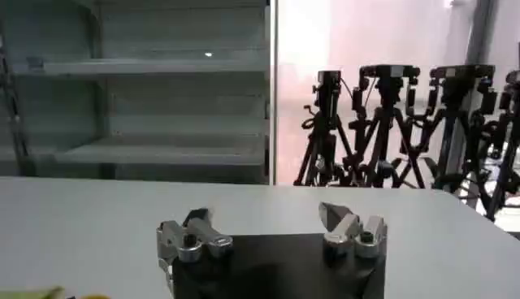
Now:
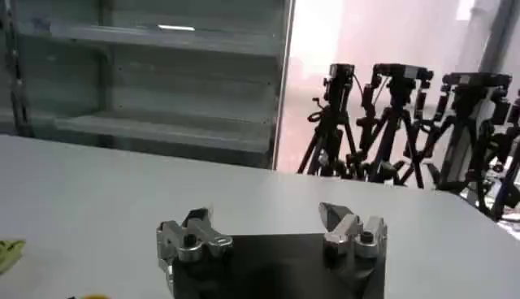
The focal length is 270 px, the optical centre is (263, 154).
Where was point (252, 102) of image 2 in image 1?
[246, 115]
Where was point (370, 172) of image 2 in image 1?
[368, 172]
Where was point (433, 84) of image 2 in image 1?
[421, 79]
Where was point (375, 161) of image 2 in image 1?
[372, 161]
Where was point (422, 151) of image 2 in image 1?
[419, 146]
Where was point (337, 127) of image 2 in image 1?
[330, 132]
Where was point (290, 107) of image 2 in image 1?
[284, 114]
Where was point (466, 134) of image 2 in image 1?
[459, 126]
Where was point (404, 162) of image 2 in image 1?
[401, 159]
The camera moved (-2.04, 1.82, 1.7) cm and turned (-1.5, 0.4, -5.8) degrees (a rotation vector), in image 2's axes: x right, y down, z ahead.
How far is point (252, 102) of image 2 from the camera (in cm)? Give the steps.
In image 1: (246, 115)
Lens distortion: small
Corrected for the turn = (246, 115) rotated by (1.5, -0.4, 5.8) degrees = (248, 106)
Parallax in x = 248 - 252 = -4 px, too small to triangulate
Depth by eye ≈ 136.0 cm
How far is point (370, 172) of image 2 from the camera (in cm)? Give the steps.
In image 1: (368, 172)
Lens distortion: small
Corrected for the turn = (368, 172) rotated by (1.5, -0.4, 5.8) degrees = (364, 175)
Parallax in x = 364 - 370 = -6 px, too small to triangulate
Depth by eye ≈ 116.7 cm
